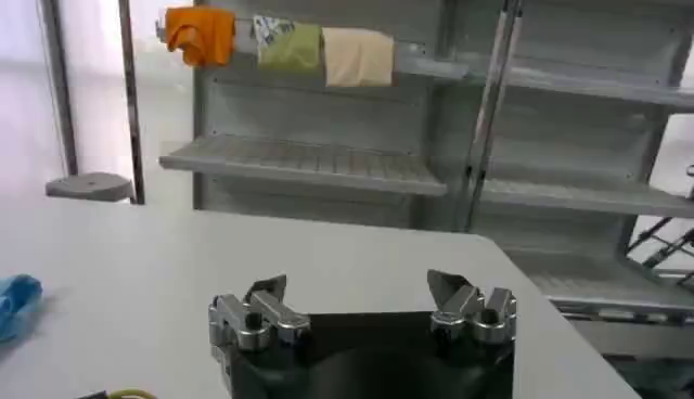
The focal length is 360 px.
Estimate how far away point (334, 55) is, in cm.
100.9
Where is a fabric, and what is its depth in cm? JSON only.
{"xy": [358, 48], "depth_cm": 100.9}
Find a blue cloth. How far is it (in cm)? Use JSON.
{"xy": [20, 287], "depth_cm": 32.3}
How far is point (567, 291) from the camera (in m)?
1.319
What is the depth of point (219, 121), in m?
1.422
